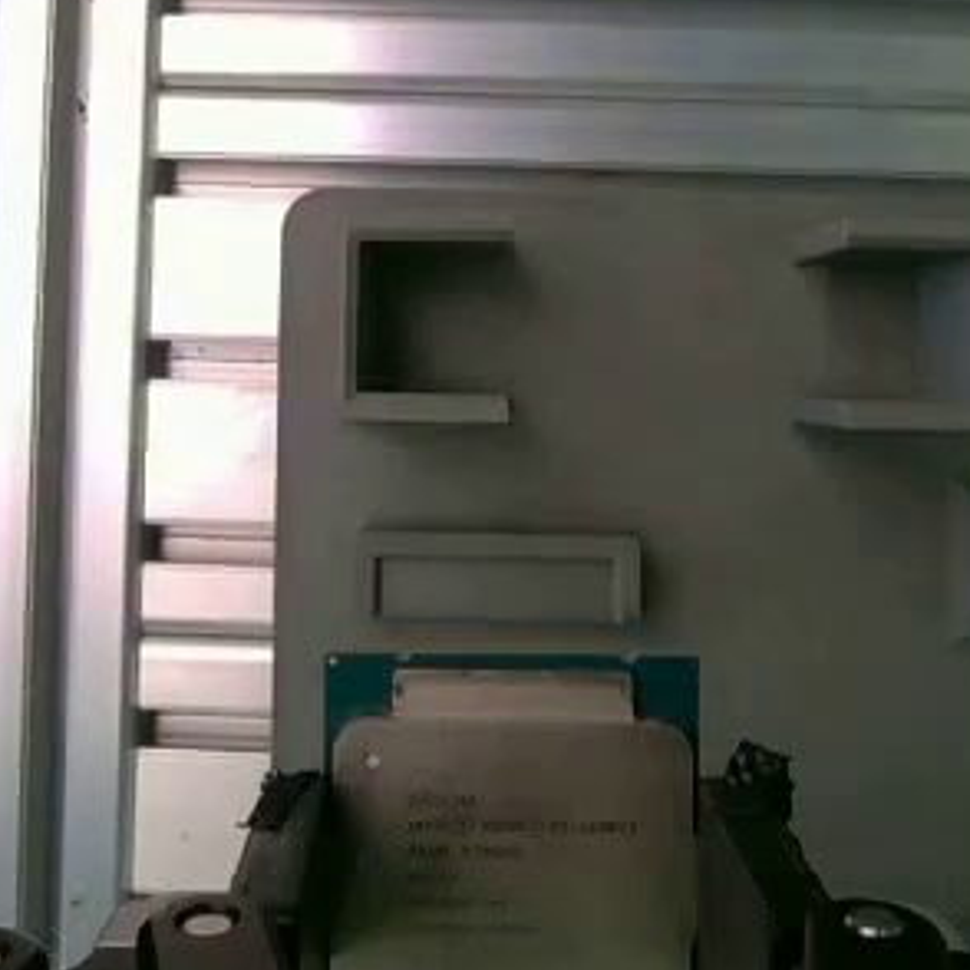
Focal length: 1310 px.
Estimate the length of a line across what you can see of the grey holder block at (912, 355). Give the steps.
Actual size ≈ 3.8 cm
Edge pixels: (912, 222), (912, 430)
Size in the image = 430 - 222 = 208 px
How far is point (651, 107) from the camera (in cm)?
28.5
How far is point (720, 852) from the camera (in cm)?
14.1
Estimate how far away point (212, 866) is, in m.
0.28
